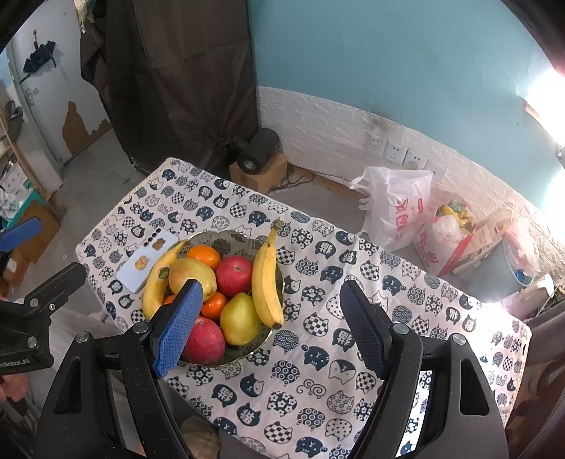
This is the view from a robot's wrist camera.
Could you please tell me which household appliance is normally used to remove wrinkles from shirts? A clothes iron
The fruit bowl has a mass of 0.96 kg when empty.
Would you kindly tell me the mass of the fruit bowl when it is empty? The empty fruit bowl has a mass of 0.96 kg.
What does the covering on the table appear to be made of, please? It appears to be made of printed fabric.
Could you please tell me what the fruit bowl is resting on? The fruit bowl is resting on the table with the patterned cloth.
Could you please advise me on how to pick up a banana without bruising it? Hold it gently around the middle with light, even pressure and avoid squeezing.
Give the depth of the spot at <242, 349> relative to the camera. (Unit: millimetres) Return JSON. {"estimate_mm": 282}
